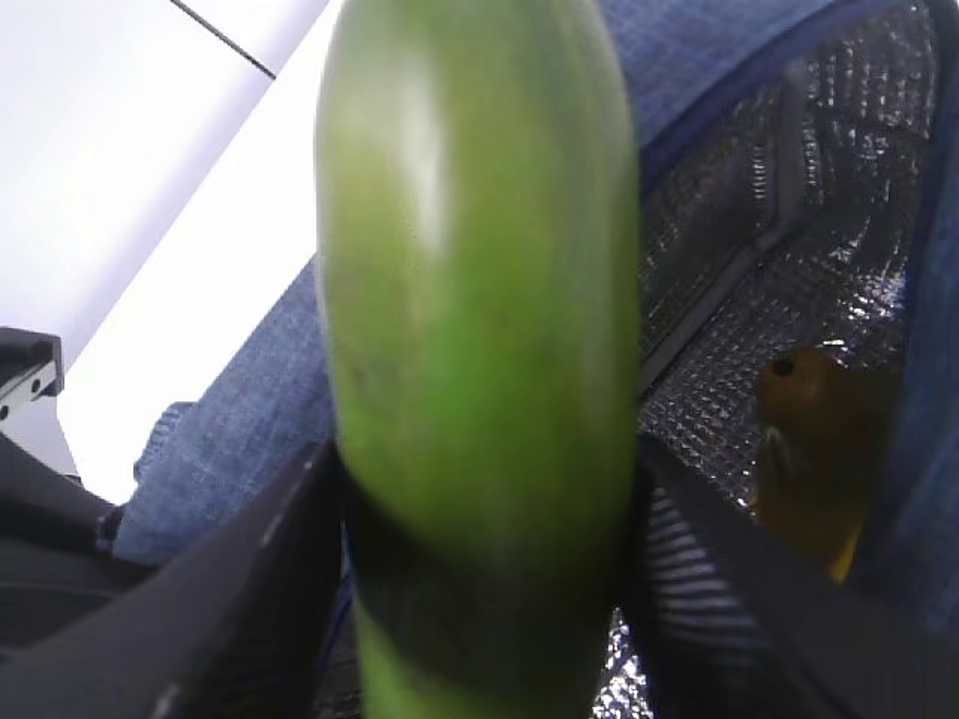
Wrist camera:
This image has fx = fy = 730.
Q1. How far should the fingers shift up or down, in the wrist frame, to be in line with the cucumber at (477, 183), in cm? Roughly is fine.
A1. 6 up

